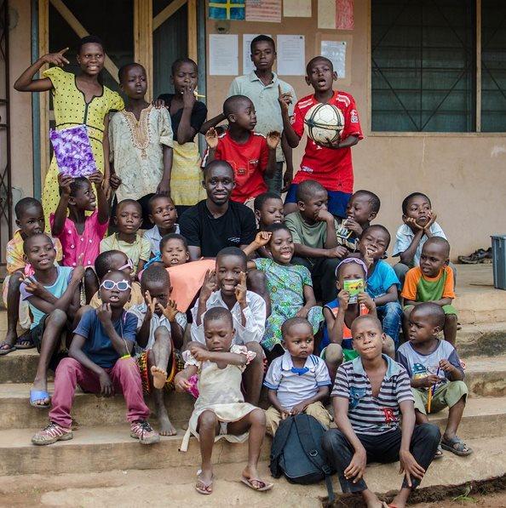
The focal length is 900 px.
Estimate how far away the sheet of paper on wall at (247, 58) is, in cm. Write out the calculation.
Edges: (249, 33), (248, 73)
True span ≈ 33.8 cm
Span in pixels = √((249 − 248)² + (73 − 33)²) = 40 px
Distance = focal length × true span ÷ span in pixels = 900 × 33.8 ÷ 40 = 760.5 cm
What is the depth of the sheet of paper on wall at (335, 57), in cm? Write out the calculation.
Edges: (339, 40), (339, 78)
True span ≈ 32.9 cm
Span in pixels = 78 − 40 = 38 px
Distance = focal length × true span ÷ span in pixels = 900 × 32.9 ÷ 38 = 779.2 cm
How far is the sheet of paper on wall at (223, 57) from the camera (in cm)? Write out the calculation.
Edges: (223, 34), (223, 76)
True span ≈ 35.6 cm
Span in pixels = 76 − 34 = 42 px
Distance = focal length × true span ÷ span in pixels = 900 × 35.6 ÷ 42 = 762.9 cm
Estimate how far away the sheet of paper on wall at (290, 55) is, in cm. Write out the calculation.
Edges: (290, 34), (290, 76)
True span ≈ 35.6 cm
Span in pixels = 76 − 34 = 42 px
Distance = focal length × true span ÷ span in pixels = 900 × 35.6 ÷ 42 = 762.9 cm
